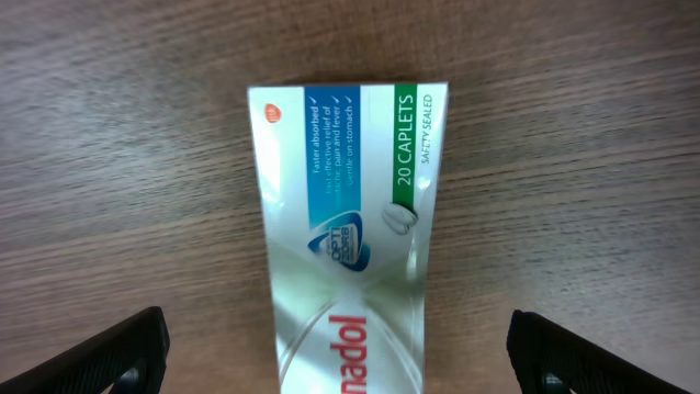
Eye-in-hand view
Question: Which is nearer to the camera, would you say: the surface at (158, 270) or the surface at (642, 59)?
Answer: The surface at (642, 59).

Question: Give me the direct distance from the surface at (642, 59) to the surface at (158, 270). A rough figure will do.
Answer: 18 cm.

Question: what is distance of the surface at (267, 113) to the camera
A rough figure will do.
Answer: 9 cm.

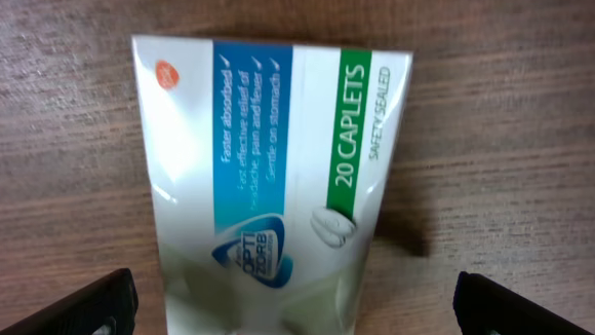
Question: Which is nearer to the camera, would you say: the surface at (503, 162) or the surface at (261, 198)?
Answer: The surface at (261, 198).

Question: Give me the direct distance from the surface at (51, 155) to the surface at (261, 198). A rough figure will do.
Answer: 7 cm.

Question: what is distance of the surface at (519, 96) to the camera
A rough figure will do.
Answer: 9 cm.

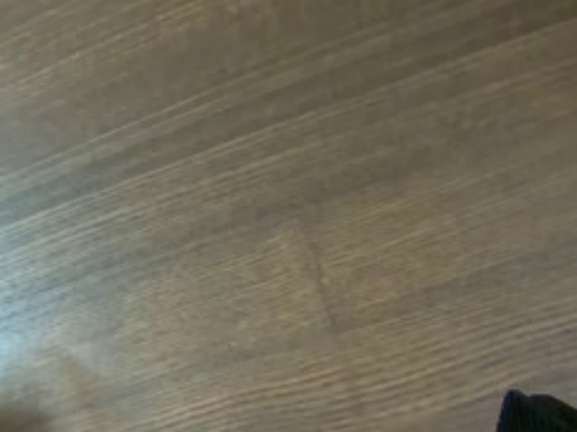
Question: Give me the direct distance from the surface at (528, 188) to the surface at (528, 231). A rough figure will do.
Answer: 2 cm.

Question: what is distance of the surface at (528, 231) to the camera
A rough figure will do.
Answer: 36 cm.

